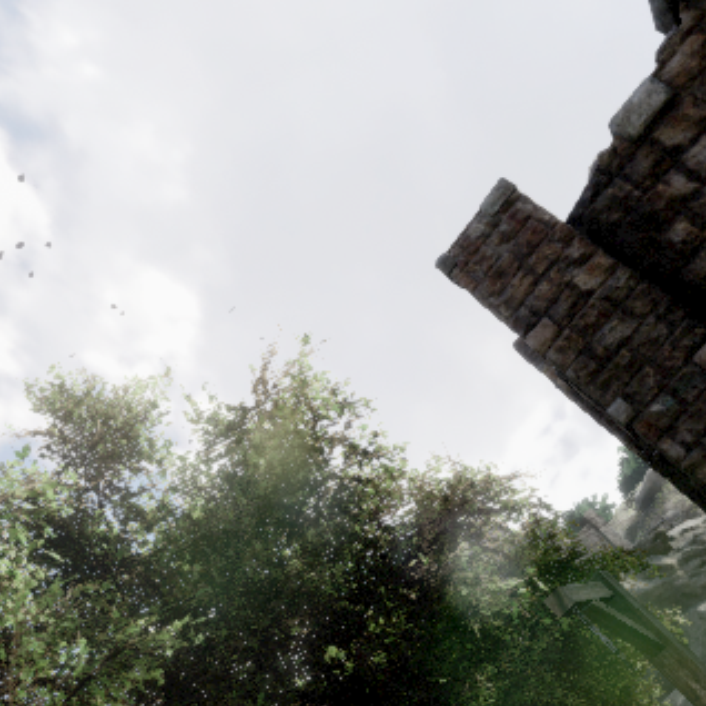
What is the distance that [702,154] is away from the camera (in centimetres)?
848

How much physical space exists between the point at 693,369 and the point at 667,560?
32931 mm

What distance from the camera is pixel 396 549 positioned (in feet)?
34.9

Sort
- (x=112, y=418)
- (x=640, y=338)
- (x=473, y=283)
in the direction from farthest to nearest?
1. (x=112, y=418)
2. (x=473, y=283)
3. (x=640, y=338)

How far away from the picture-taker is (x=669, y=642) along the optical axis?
6.07m

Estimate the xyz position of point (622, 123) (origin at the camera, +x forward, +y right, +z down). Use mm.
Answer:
(9079, 3217, -2588)

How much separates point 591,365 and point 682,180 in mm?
2331

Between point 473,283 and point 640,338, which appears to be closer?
point 640,338

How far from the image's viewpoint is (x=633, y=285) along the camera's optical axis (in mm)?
8116

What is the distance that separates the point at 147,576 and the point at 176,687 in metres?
1.92

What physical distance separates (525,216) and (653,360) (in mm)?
2515

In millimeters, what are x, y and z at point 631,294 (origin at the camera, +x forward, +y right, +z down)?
(8096, 3102, -564)

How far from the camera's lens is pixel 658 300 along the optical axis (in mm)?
7913

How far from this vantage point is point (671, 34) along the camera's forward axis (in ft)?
30.3

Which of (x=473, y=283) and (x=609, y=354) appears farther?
(x=473, y=283)

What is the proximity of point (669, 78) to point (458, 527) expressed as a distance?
7067 millimetres

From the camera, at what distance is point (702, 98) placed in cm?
871

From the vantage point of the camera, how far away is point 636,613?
6.30 metres

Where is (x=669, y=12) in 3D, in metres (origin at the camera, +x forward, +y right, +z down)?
(9.59, 3.87, -3.98)

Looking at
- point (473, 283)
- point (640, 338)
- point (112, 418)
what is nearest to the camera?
point (640, 338)

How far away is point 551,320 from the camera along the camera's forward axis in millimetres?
8505

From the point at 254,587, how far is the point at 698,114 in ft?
24.6

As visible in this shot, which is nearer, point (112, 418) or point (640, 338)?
point (640, 338)
